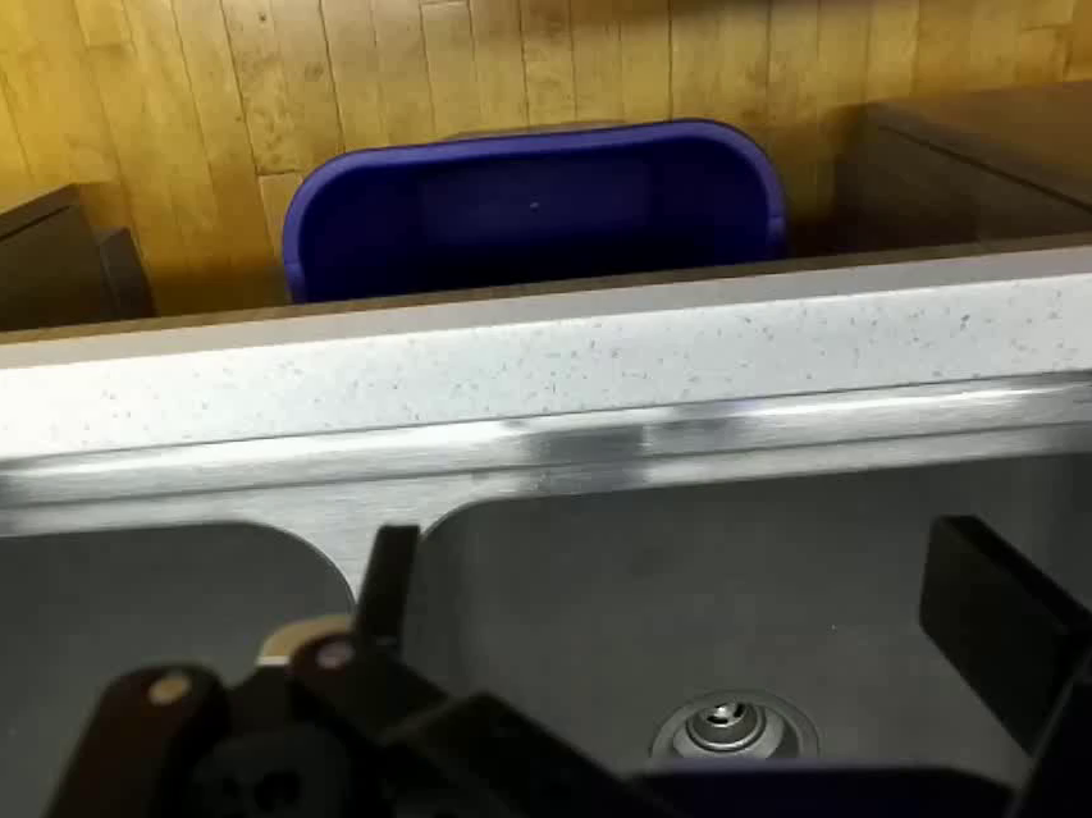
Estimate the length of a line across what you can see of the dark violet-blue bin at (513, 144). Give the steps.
Real size ≈ 37.8 cm
Opposite edges: (281, 230), (780, 184)
Size in the image = √((780 - 281)² + (230 - 184)²) = 501 px
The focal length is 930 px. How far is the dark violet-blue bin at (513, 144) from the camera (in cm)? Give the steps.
Depth = focal length × real size / size in the image = 930 × 37.8 / 501 = 70.2 cm
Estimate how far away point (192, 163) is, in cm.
119.4
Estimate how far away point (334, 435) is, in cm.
39.9
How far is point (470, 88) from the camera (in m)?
1.15
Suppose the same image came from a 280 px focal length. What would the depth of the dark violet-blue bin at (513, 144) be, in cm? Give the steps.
Depth = focal length × real size / size in the image = 280 × 37.8 / 501 = 21.1 cm
